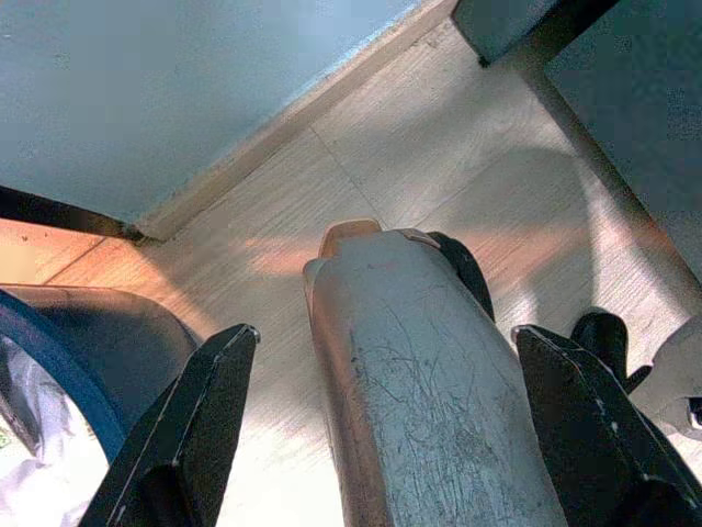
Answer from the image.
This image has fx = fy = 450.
Estimate depth: the spot at column 212, row 405. No need to be exact. Answer: 3 in
What's the distance to the wood-look floor seen at column 417, row 144 from the camera position? No need to be exact. Answer: 23 in
The spot at column 593, row 411 is how far from the camera? No need to be exact. Answer: 3 in
I'm checking: the spot at column 614, row 406 further than 1.9 in from the camera? Answer: Yep
I want to know how far the spot at column 590, row 264 is from the camera. No need to be exact. Answer: 23 in
Where along the depth axis is the spot at column 454, row 29, counting from the camera? No need to be exact. Answer: 23 in
